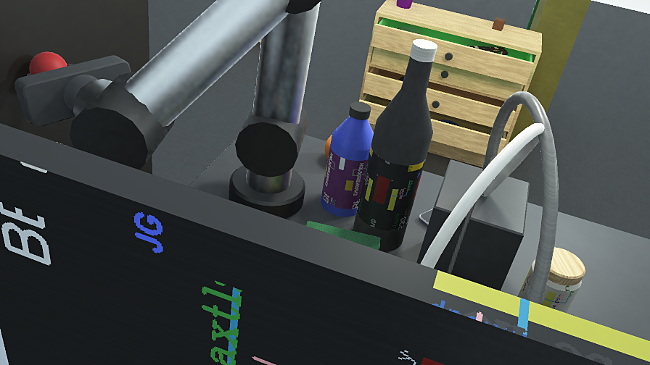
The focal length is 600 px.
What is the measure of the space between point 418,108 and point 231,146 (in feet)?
1.309

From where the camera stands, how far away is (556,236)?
956mm

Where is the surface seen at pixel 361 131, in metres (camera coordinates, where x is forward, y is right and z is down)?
(0.851, 0.052, -0.072)

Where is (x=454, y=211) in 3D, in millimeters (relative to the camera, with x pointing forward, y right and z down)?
(510, 110, 24)

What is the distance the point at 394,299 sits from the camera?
227 mm

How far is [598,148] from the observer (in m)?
2.641

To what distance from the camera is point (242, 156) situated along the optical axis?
2.734ft

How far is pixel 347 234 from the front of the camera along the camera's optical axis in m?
0.841

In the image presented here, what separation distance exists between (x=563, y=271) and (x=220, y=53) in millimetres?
473

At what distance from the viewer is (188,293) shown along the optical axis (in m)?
0.265

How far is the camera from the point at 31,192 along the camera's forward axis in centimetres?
26.6

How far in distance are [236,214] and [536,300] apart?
0.369 metres

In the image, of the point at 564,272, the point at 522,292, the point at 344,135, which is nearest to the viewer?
the point at 564,272

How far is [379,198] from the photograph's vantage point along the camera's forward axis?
2.672 ft

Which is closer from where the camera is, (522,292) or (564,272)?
(564,272)

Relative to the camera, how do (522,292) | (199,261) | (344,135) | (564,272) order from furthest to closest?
(344,135)
(522,292)
(564,272)
(199,261)

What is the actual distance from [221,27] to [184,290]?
1.551 ft

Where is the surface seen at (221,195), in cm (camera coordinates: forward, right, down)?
(91.9, -15.8, 2.1)

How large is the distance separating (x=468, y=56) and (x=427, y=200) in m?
1.222

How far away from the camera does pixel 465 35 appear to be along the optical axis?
2.125 meters

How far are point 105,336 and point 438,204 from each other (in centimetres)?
49.0

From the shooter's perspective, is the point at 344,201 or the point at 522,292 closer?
the point at 522,292
